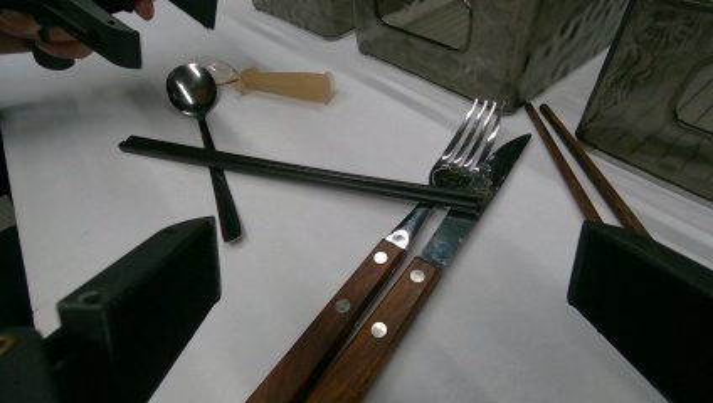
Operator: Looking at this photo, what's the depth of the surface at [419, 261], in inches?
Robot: 6.1 in
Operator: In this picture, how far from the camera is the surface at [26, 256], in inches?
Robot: 7.8 in
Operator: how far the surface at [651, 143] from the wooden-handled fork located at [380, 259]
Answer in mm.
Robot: 138 mm
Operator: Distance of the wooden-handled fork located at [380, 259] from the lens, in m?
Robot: 0.157 m
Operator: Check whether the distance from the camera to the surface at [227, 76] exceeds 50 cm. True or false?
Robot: false
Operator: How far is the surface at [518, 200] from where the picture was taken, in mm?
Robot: 180 mm
